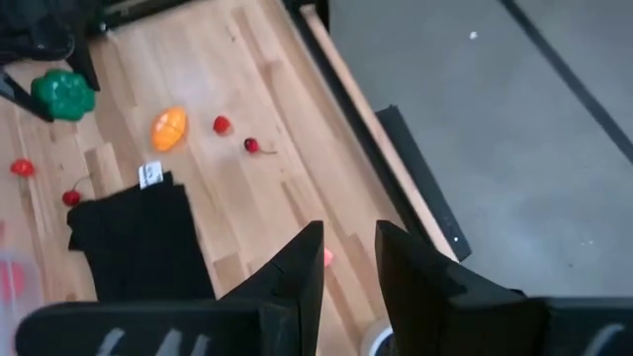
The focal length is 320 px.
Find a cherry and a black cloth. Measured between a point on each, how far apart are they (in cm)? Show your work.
Cherry: pixel (251, 144), depth ≈ 49.5 cm
Black cloth: pixel (133, 227), depth ≈ 46.1 cm
Gap in the image plane ≈ 20.6 cm
Depth gap = 49.5 - 46.1 = 3.4 cm
Total distance = sqrt(gap in the image plane^2 + depth gap^2) = sqrt(20.6^2 + 3.4^2) = 20.9 cm
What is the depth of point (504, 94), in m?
1.514
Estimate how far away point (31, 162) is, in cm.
50.1
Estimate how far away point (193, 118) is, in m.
0.526
